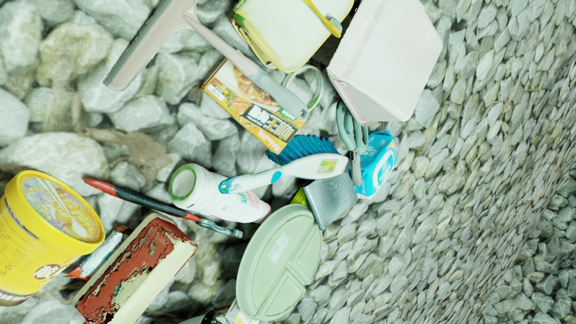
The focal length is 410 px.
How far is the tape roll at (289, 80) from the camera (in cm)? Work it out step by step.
Edge pixels: (286, 74), (317, 104)
True size parallel to the image plane ≈ 7.3 cm
Size in the image = √((317 − 286)² + (104 − 74)²) = 43 px
Distance = focal length × true size / size in the image = 410 × 7.3 / 43 = 69.6 cm
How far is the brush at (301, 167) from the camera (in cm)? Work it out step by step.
Edge pixels: (218, 185), (348, 165)
True size parallel to the image plane ≈ 21.8 cm
Size in the image = √((348 − 218)² + (185 − 165)²) = 132 px
Distance = focal length × true size / size in the image = 410 × 21.8 / 132 = 67.7 cm
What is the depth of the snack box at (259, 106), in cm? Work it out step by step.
Edge pixels: (212, 73), (291, 138)
True size parallel to the image plane ≈ 15.2 cm
Size in the image = √((291 − 212)² + (138 − 73)²) = 102 px
Distance = focal length × true size / size in the image = 410 × 15.2 / 102 = 61.1 cm
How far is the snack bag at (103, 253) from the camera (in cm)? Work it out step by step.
Edge pixels: (76, 278), (129, 228)
True size parallel to the image plane ≈ 10.4 cm
Size in the image = √((129 − 76)² + (278 − 228)²) = 73 px
Distance = focal length × true size / size in the image = 410 × 10.4 / 73 = 58.4 cm
